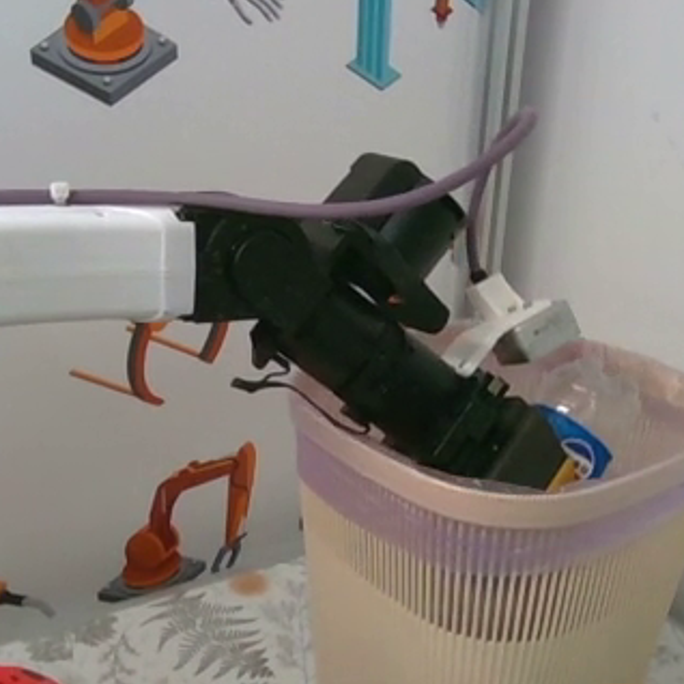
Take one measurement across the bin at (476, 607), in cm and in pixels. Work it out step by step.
True size ≈ 24.8 cm
Edges: (310, 613), (678, 579)
Apparent size = √((678 − 310)² + (613 − 579)²) = 370 px
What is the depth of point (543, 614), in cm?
48.5
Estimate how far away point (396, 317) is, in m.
0.48
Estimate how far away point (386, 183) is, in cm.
46.1
